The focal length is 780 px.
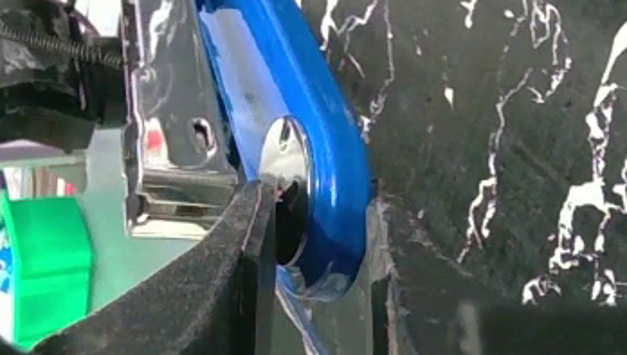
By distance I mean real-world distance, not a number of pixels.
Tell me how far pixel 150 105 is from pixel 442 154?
0.525 feet

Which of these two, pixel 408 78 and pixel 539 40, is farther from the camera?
pixel 408 78

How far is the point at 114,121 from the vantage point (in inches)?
20.06

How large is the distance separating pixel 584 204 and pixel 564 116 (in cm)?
2.8

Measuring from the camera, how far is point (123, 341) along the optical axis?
0.076 m

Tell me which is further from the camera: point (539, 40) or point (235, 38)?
point (539, 40)

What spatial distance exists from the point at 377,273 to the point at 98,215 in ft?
2.536

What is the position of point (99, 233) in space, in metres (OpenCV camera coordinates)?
(-0.218, 0.056, 0.830)

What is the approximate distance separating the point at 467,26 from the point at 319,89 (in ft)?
0.465

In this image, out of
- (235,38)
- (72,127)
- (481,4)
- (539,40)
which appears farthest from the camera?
(72,127)

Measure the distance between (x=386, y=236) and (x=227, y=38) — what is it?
0.080 metres

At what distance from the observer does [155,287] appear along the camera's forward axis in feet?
0.314

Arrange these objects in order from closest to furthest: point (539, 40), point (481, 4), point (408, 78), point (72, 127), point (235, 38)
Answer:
point (235, 38) < point (539, 40) < point (481, 4) < point (408, 78) < point (72, 127)

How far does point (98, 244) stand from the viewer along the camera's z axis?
845mm

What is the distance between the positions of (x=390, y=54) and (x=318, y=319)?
149 millimetres

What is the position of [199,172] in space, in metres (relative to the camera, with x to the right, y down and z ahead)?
(-0.021, -0.001, 0.151)

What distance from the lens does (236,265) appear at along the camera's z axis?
0.102m

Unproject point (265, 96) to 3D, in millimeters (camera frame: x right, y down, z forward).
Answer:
(-9, -17, 159)

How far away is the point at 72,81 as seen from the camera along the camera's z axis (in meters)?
0.467

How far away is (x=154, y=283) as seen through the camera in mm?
98

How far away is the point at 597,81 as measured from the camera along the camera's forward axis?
224mm

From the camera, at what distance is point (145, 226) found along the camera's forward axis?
0.149m
